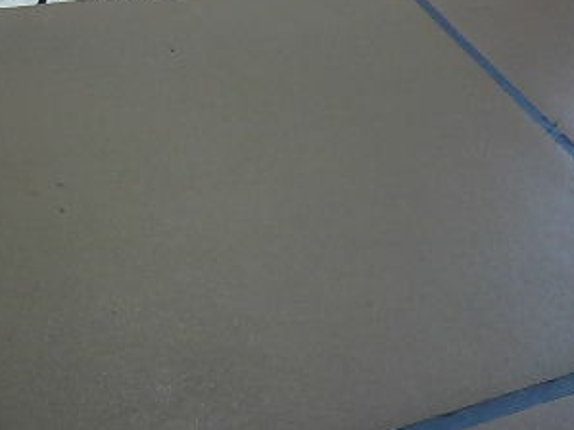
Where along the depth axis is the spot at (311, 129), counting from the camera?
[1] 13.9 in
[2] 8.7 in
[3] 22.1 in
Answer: 3
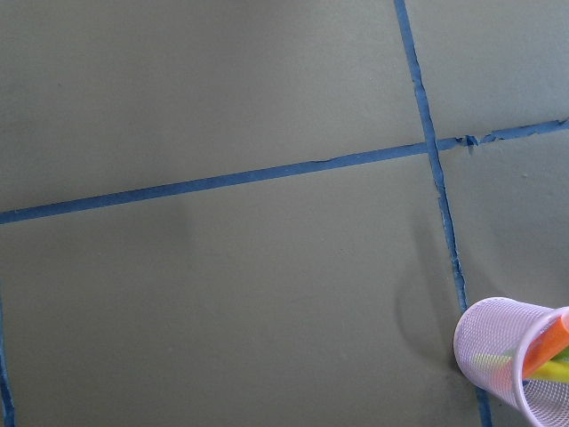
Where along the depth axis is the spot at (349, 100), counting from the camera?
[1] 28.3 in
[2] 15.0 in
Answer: 2
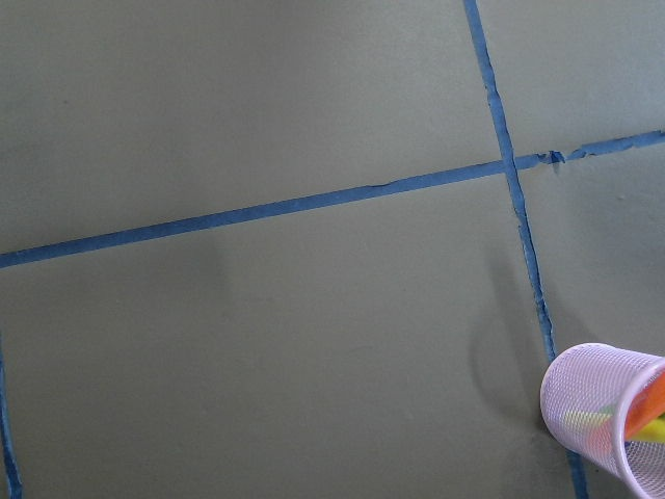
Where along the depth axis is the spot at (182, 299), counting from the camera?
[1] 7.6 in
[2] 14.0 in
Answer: 2
